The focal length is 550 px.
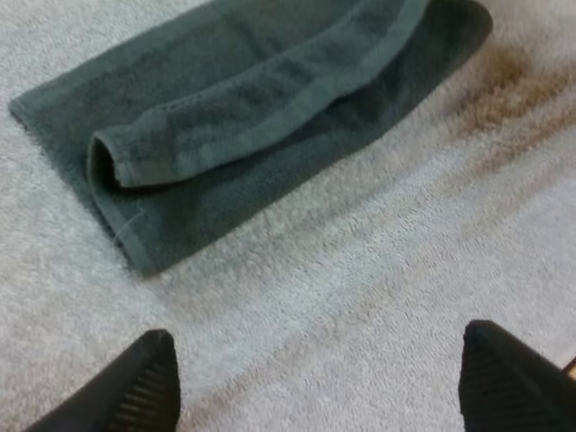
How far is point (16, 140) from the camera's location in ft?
0.973

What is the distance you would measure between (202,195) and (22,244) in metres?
0.094

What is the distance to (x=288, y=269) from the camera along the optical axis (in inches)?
12.33

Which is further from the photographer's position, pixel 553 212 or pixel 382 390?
pixel 553 212

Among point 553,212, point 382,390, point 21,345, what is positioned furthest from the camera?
point 553,212

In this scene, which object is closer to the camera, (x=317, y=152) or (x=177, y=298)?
(x=177, y=298)

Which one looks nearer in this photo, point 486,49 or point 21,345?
point 21,345

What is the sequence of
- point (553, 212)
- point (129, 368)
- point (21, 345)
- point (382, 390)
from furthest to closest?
point (553, 212), point (382, 390), point (21, 345), point (129, 368)

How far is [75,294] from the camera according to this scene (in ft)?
0.914

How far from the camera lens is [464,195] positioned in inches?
14.29

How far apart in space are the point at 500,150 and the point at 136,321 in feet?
0.871

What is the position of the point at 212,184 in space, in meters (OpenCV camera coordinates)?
(-0.050, -0.024, 0.314)

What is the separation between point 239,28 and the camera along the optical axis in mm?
359

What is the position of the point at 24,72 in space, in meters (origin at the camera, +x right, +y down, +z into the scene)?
(-0.154, -0.086, 0.310)

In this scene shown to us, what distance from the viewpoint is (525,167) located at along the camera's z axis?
0.384 m

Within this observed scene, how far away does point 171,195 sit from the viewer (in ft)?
1.000

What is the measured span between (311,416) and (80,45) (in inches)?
9.82

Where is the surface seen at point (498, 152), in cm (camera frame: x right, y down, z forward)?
(13.8, -5.1, 38.2)

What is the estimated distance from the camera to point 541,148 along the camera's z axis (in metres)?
0.394

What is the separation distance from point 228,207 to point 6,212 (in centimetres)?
11.3

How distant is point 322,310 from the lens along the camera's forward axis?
12.22 inches

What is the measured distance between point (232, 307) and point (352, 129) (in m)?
0.139

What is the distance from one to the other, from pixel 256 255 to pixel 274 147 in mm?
68
